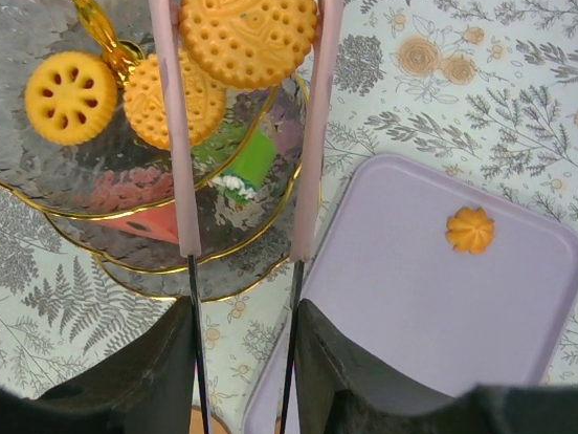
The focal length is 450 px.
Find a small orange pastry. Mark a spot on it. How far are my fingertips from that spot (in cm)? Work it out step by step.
Where the fingertips would meet: pixel (245, 307), depth ≈ 14.9 cm
Small orange pastry: pixel (470, 225), depth ≈ 40.5 cm
Ahead = object depth - fingertip depth = 40.5 - 14.9 = 25.6 cm
Right of the fingertips ≈ 20.0 cm
Down from the fingertips ≈ -4.1 cm
Straight-line distance = sqrt(ahead^2 + right^2 + down^2) = sqrt(25.6^2 + 20.0^2 + (-4.1)^2) = 32.7 cm
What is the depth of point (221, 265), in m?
0.430
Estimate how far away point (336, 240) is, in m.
0.424
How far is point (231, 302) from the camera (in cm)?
42.8
